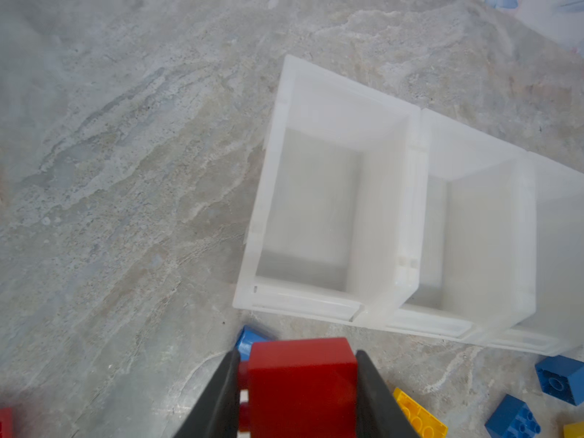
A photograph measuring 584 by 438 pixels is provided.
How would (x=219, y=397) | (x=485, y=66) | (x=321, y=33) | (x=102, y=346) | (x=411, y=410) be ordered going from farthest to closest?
(x=485, y=66)
(x=321, y=33)
(x=411, y=410)
(x=102, y=346)
(x=219, y=397)

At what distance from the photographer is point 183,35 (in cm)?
24.6

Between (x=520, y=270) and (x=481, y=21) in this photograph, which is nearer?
(x=520, y=270)

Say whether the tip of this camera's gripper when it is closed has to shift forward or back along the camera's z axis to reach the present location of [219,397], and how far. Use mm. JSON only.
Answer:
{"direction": "back", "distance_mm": 25}

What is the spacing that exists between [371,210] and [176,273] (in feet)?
0.602

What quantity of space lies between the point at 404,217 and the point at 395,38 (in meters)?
0.250

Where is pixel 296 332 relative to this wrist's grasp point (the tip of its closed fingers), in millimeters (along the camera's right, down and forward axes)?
(3, 49, 138)

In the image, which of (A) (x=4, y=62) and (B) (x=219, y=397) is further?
(A) (x=4, y=62)

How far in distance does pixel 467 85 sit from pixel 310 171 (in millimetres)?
263

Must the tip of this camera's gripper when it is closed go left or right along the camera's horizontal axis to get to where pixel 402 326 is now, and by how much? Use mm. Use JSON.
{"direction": "right", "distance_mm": 97}

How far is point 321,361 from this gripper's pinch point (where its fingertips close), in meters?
0.019

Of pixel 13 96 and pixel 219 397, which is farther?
pixel 13 96

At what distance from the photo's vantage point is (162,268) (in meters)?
0.214

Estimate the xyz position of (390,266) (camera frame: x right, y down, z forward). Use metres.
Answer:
(0.075, 0.034, 0.187)

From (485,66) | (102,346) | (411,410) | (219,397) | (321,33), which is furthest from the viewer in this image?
(485,66)

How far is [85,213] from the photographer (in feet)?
0.675

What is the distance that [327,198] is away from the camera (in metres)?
0.256

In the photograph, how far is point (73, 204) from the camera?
205 millimetres

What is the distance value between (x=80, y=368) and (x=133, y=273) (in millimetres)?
73

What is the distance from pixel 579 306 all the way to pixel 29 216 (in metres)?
0.521

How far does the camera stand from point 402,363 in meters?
0.253

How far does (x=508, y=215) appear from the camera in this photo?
225mm

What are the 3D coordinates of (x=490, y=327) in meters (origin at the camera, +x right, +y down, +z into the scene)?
(0.183, 0.094, 0.222)

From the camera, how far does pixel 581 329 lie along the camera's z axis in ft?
0.815

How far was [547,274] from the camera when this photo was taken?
0.286 meters

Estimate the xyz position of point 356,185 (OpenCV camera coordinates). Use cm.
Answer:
(6.9, -3.4, 26.5)

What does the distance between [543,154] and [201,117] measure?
18.28 inches
